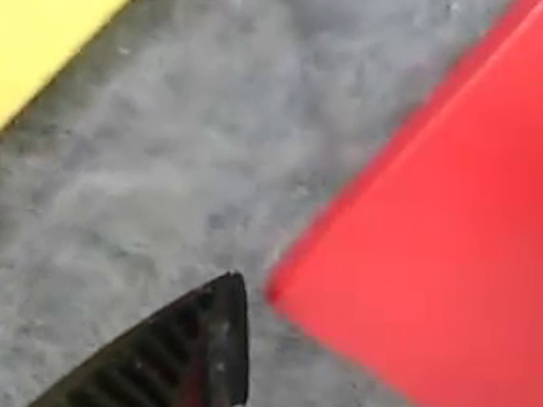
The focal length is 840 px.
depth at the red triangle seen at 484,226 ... 12.0 centimetres
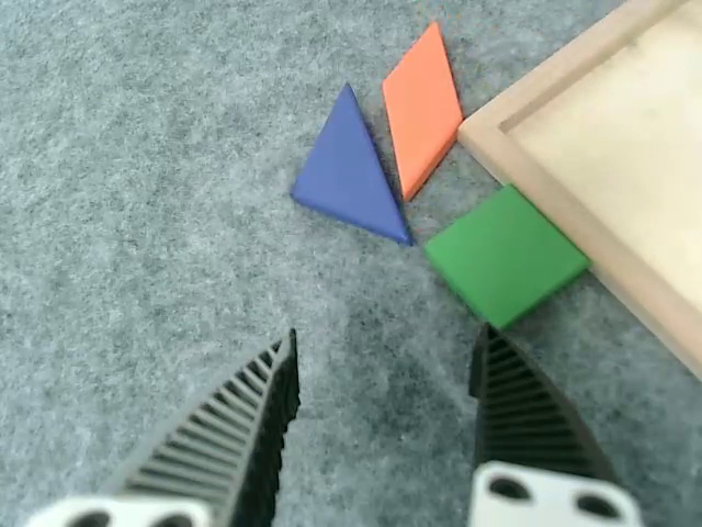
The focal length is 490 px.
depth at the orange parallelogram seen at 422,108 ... 17.5 centimetres
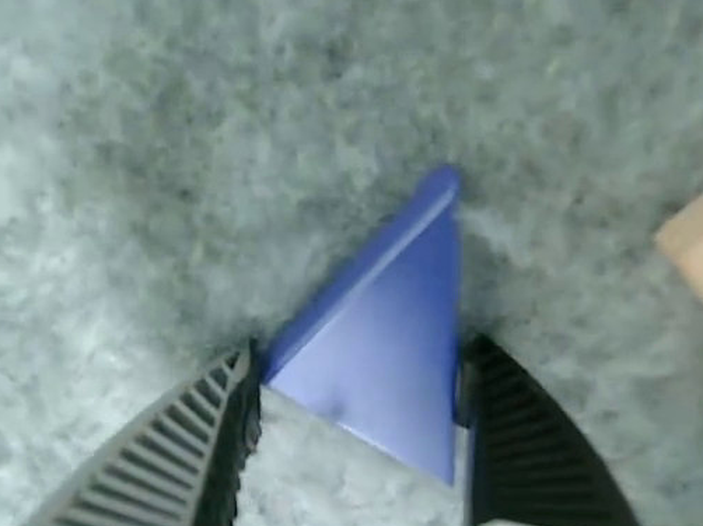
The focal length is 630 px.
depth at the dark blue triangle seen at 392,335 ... 11.1 centimetres
